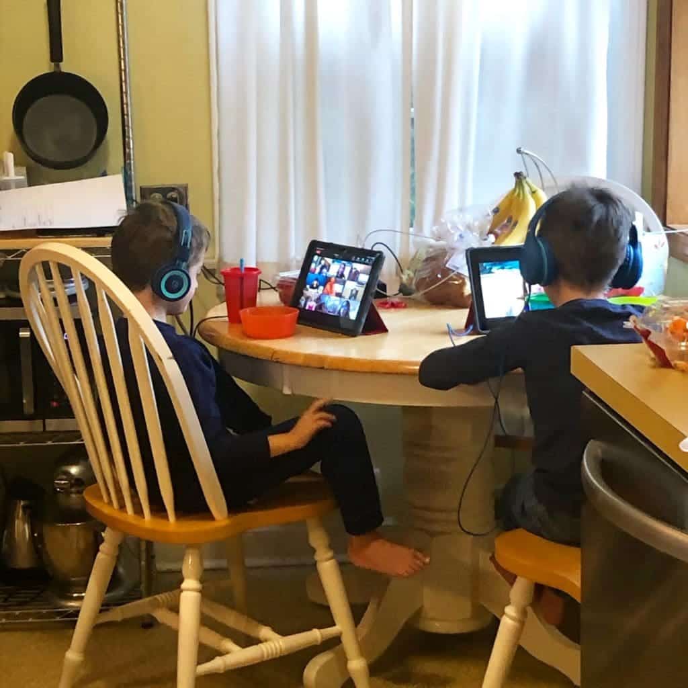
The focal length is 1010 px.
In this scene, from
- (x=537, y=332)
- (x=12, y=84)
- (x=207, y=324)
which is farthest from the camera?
(x=12, y=84)

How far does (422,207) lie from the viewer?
2.62 metres

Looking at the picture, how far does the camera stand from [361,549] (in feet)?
6.67

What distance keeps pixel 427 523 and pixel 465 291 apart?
21.0 inches

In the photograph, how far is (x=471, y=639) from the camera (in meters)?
2.44

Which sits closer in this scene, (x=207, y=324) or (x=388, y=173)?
(x=207, y=324)

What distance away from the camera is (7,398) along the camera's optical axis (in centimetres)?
242

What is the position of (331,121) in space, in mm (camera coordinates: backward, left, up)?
(-2631, 32, 578)

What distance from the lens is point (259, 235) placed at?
2.64 meters

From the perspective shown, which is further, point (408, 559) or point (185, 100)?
point (185, 100)

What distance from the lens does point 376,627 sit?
2230 millimetres

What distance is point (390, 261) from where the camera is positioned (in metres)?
2.65

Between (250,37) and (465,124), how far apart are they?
0.59 metres

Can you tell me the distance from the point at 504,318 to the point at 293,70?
37.0 inches

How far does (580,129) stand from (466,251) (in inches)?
29.5

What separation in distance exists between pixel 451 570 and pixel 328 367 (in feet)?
2.17

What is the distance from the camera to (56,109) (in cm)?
262

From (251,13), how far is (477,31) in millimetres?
568

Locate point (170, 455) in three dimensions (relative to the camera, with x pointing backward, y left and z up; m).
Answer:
(-1.90, 0.32, -0.21)

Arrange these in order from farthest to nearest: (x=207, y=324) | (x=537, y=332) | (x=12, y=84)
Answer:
(x=12, y=84) → (x=207, y=324) → (x=537, y=332)

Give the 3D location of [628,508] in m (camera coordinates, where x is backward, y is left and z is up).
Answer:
(-1.06, -0.30, -0.17)

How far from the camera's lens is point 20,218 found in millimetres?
2357

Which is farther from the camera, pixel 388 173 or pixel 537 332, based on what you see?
pixel 388 173
